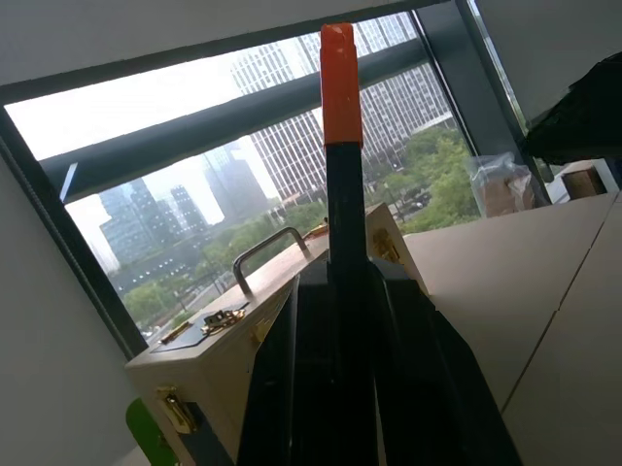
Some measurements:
Which one is deeper in the image, the spot at x=226, y=381 or the spot at x=264, y=132?
the spot at x=264, y=132
Does the spot at x=519, y=292 sit beyond the 200 mm mark from the camera?
yes
The spot at x=519, y=285 — depth (millimeters)?
403 mm
Give me the depth of the spot at x=578, y=352. Give it in millimeters.
279 mm
Along the viewing direction, how far away is the spot at x=223, y=132 (millimeters)?
1079 mm
